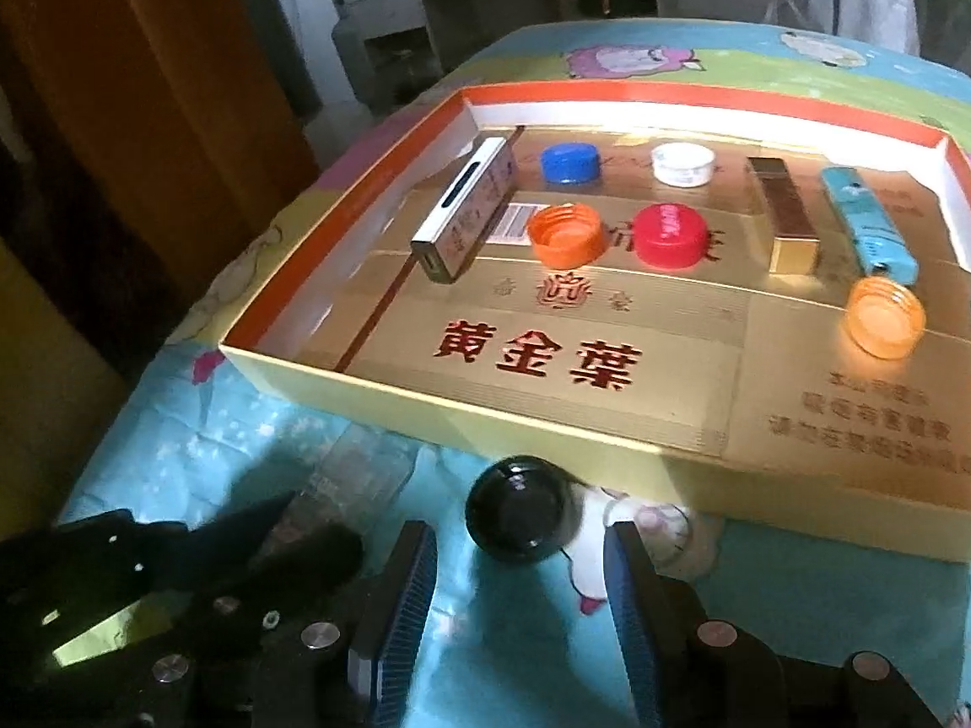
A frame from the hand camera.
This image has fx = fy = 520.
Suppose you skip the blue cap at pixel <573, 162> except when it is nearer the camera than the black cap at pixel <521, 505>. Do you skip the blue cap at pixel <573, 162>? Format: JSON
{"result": "yes"}
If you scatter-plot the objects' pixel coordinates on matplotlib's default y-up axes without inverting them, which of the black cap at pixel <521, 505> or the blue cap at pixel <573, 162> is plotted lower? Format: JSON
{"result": "the blue cap"}
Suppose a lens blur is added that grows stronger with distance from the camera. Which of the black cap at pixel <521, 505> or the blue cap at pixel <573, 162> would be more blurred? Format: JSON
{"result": "the blue cap"}
